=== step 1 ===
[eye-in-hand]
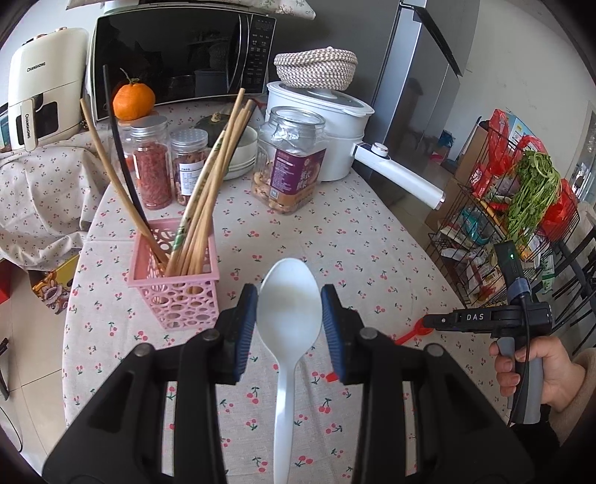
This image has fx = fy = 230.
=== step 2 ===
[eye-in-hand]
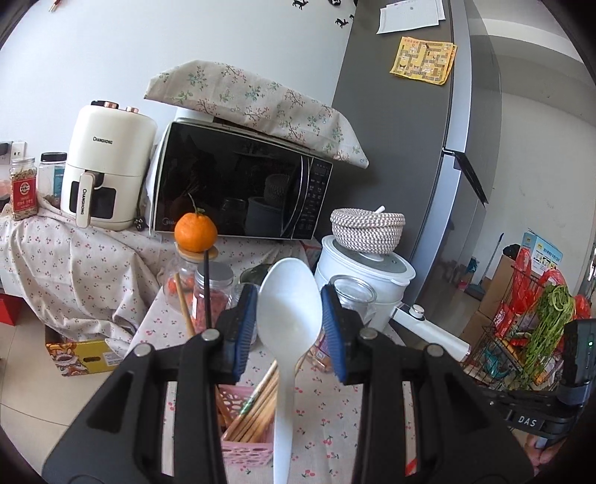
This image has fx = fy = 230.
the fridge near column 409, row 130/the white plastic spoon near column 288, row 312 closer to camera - the white plastic spoon
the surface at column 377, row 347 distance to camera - 2.6 in
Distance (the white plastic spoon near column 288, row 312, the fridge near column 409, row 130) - 27.8 in
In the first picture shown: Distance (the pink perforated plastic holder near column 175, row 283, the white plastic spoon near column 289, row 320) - 3.7 in
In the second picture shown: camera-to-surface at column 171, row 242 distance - 19.6 in
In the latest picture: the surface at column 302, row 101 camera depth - 19.2 in
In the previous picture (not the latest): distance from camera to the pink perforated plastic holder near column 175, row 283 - 6.1 in
